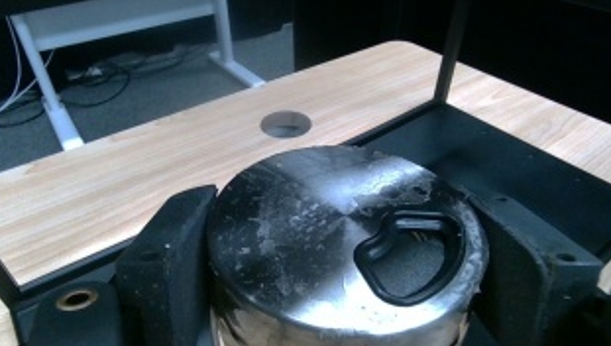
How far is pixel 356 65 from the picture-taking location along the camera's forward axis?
1.752ft

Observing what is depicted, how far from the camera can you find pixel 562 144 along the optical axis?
1.319ft

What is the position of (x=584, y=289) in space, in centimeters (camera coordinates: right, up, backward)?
(4.4, -1.8, -6.7)

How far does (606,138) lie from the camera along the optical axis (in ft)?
1.351

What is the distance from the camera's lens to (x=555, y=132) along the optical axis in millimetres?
419

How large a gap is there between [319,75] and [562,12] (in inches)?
19.75

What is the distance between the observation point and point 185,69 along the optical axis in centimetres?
204.9

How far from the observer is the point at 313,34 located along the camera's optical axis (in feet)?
5.485

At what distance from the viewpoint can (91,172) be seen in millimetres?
351

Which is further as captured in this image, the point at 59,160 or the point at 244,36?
the point at 244,36

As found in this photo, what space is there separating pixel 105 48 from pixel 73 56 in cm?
15.3

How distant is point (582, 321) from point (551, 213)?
0.275m

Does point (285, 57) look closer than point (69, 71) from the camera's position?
No

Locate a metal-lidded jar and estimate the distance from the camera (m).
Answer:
(346, 252), 0.070 m

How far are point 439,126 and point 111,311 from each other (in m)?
0.379

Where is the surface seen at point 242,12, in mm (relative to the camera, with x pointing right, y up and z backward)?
(-311, 786, -2116)

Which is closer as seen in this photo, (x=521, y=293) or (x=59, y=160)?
(x=521, y=293)

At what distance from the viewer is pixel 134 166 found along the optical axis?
14.17 inches
